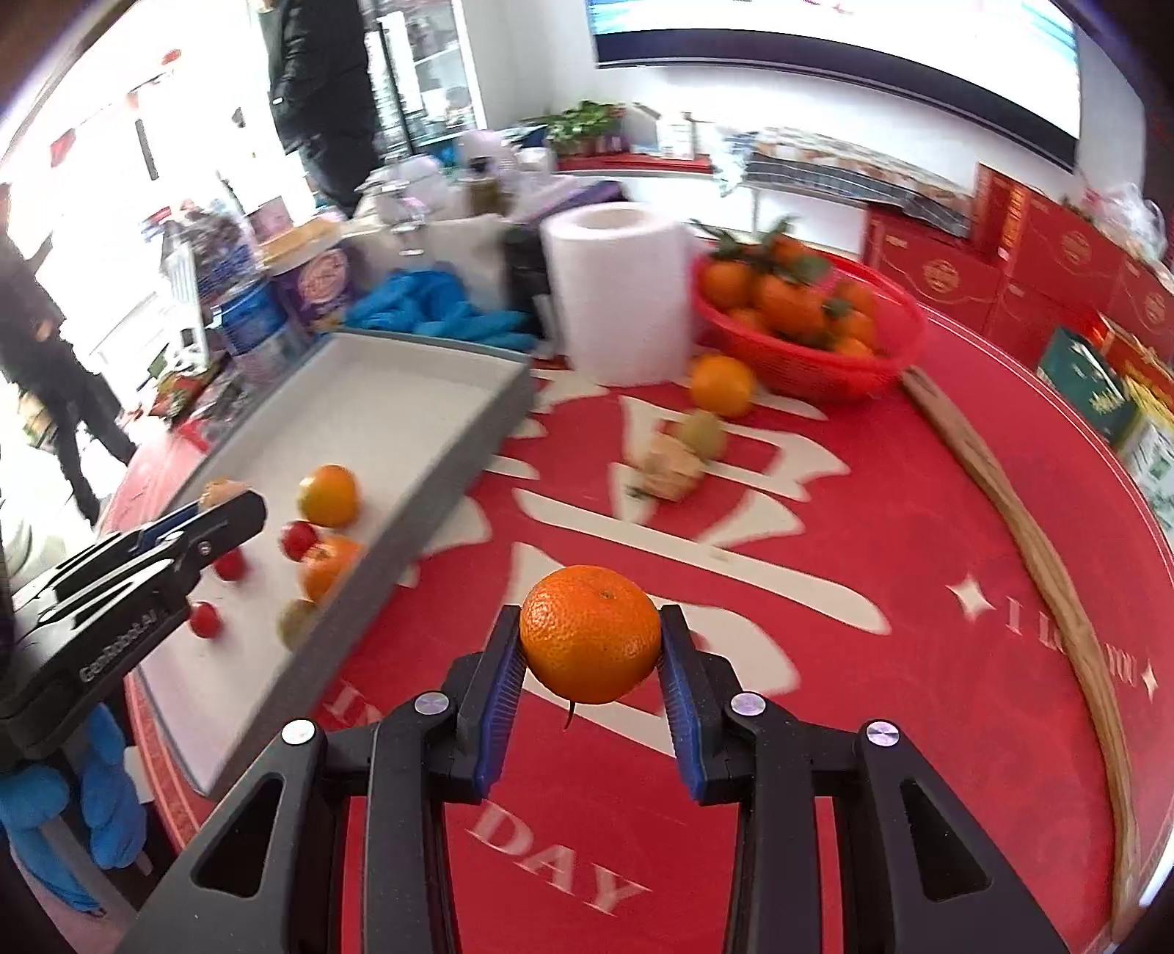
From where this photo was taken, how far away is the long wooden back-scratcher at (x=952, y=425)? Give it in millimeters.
About 217 millimeters
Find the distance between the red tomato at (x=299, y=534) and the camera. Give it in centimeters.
About 20.4 centimeters
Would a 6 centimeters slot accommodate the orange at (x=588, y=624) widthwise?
Yes
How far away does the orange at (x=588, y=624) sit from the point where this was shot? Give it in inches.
About 4.0 inches
